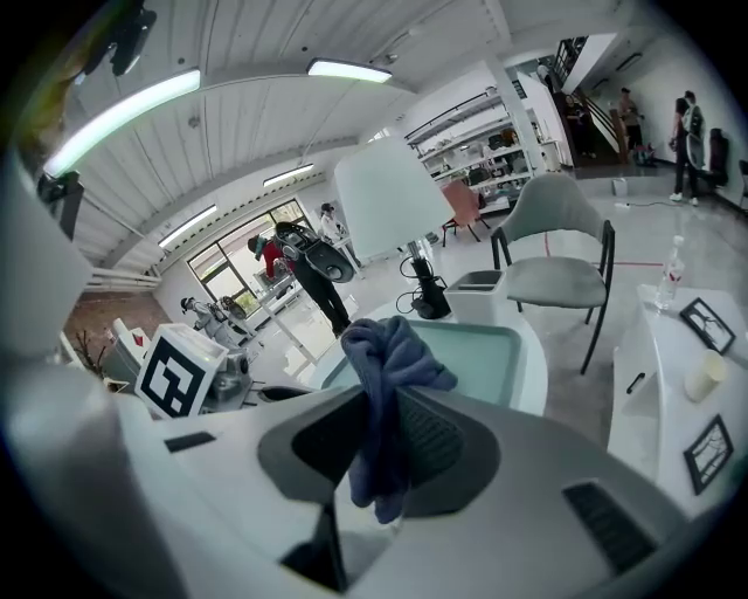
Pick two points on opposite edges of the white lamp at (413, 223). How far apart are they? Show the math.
Real span ≈ 17.0 cm
Endpoints: (362, 257), (446, 202)
Apparent span = √((446 − 362)² + (257 − 202)²) = 100 px
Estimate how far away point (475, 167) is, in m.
2.343
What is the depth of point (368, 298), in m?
2.343
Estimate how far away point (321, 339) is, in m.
2.043
